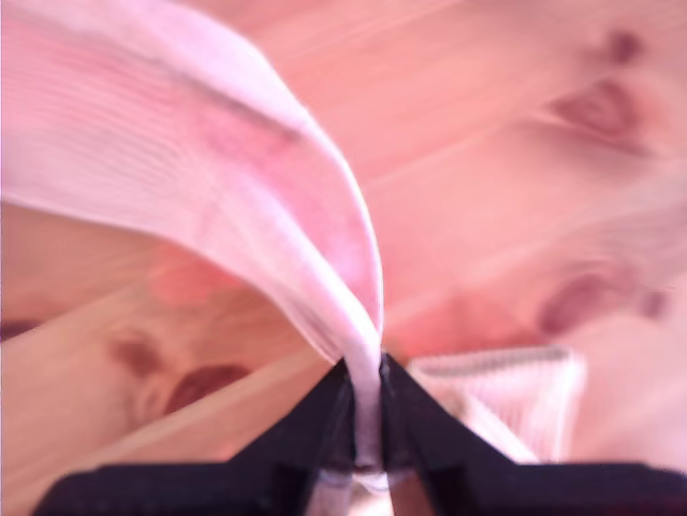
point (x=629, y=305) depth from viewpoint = 23.2 centimetres
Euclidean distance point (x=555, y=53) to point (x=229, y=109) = 13.9 centimetres
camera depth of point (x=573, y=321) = 22.7 centimetres
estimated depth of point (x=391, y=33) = 19.3 centimetres
